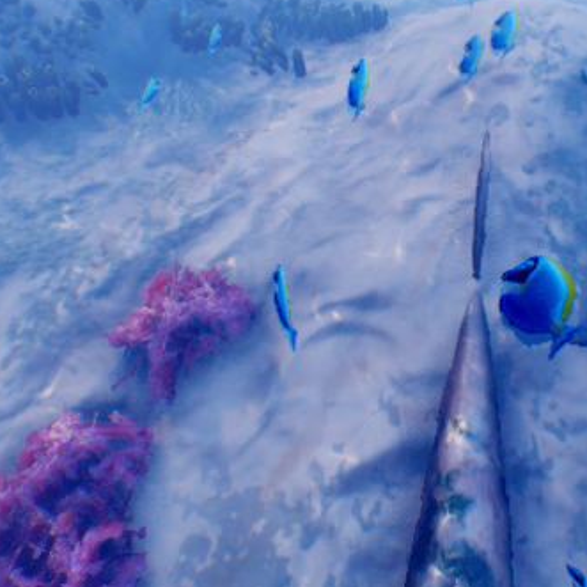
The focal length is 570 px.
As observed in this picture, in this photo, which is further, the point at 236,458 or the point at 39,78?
the point at 39,78

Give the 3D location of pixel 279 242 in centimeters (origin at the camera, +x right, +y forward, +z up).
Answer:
(-14, 741, 70)

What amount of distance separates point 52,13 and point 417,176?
728 cm

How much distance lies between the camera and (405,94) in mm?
8452

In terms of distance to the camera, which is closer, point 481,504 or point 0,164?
point 481,504

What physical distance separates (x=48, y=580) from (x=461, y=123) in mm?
6820

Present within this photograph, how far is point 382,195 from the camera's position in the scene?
7437 millimetres

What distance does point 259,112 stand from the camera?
9.38 m

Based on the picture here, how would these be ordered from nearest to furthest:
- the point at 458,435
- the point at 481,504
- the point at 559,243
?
the point at 481,504 < the point at 458,435 < the point at 559,243

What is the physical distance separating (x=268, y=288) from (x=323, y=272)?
2.25 feet

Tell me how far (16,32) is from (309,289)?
7.30 metres

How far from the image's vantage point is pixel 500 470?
5.78 m

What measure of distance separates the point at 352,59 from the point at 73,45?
4.87 meters

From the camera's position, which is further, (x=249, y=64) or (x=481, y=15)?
(x=249, y=64)

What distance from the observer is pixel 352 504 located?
603 cm

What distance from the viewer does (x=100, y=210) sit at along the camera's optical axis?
8304 millimetres

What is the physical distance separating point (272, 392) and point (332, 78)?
5731mm

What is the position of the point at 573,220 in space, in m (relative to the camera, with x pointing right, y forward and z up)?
(3.68, 6.90, 0.94)

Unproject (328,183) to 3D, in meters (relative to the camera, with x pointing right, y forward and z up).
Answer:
(0.52, 7.86, 1.56)

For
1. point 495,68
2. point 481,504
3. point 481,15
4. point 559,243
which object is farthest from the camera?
point 481,15

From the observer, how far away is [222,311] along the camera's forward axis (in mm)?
6553

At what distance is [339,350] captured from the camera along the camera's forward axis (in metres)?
6.62

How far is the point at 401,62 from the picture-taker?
889 centimetres
